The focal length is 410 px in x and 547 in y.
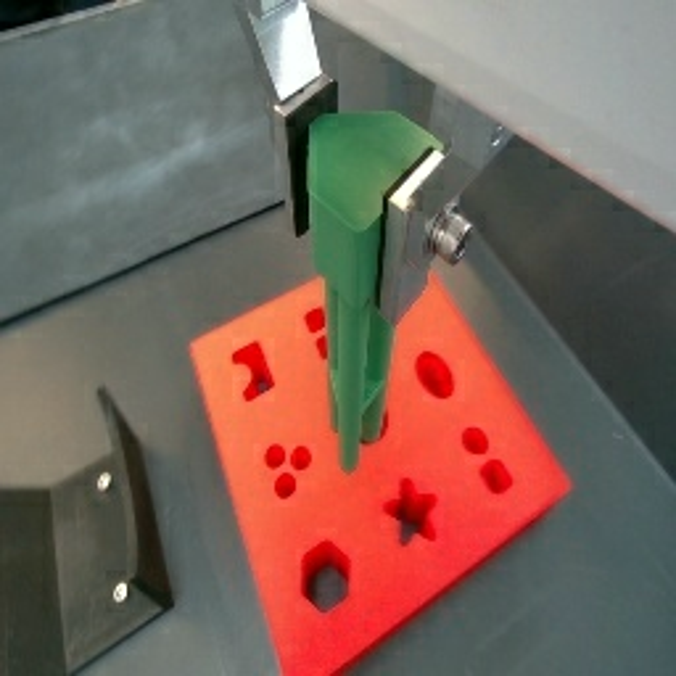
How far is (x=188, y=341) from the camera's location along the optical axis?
1.417 feet

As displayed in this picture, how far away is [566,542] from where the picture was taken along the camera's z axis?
1.102 feet

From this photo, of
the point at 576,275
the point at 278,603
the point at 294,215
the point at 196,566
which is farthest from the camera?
the point at 576,275

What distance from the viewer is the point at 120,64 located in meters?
0.46

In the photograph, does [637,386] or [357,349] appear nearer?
[357,349]

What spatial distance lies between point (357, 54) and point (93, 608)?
0.53 meters

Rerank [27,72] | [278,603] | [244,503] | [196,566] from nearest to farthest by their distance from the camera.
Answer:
1. [278,603]
2. [244,503]
3. [196,566]
4. [27,72]

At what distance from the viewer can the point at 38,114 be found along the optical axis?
44.1 cm

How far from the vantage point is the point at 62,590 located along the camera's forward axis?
31.6cm

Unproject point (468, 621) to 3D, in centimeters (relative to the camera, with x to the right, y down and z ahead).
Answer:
(10.5, 16.2, 31.0)

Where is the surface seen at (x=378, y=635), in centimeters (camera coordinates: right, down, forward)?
(3.1, 14.3, 26.3)

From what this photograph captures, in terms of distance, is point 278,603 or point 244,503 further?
point 244,503

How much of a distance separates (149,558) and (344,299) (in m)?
0.24

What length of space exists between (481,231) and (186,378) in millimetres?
361

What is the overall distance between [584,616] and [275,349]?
0.29 m

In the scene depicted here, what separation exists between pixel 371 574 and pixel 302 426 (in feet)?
0.32

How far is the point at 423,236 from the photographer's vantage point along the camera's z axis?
0.12 m

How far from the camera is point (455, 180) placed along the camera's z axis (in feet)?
0.35

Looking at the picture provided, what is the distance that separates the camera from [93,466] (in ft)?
1.19

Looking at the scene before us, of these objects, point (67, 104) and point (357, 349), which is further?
point (67, 104)

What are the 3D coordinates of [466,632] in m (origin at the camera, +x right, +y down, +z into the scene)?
(0.102, 0.167, 0.307)

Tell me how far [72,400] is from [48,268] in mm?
131

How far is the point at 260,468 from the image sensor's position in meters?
0.32
